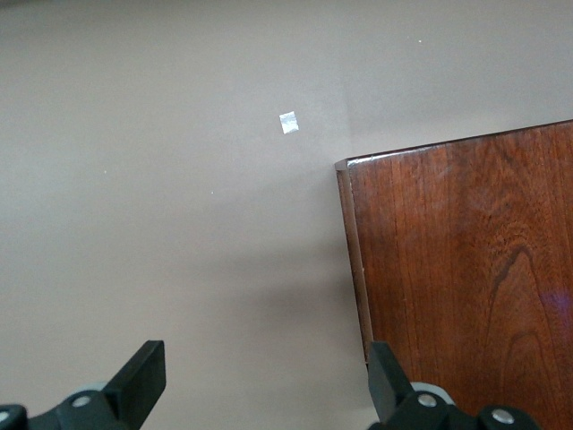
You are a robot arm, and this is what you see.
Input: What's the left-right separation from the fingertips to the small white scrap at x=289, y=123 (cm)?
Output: right: 1.0
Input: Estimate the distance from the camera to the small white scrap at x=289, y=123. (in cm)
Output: 53.7
